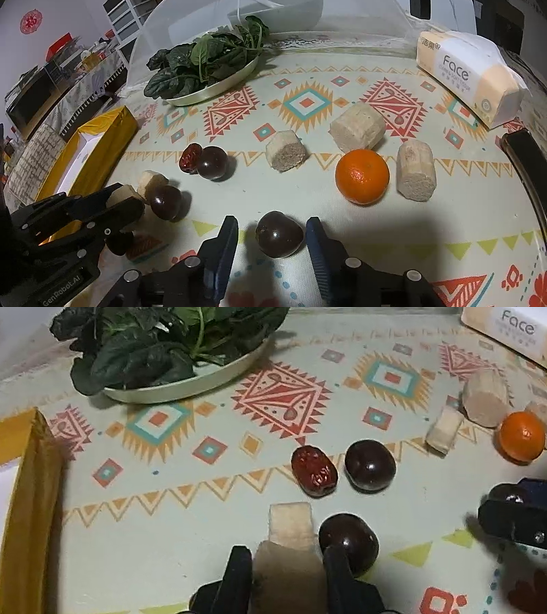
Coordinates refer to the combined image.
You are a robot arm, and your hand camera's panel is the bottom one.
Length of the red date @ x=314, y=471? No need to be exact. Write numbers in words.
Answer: thirty millimetres
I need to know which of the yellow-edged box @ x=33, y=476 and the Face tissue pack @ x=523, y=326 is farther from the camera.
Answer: the Face tissue pack
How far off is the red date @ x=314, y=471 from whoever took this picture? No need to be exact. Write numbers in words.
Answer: one hundred seventy-three millimetres
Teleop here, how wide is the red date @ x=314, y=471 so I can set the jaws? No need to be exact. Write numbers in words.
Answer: twenty-one millimetres
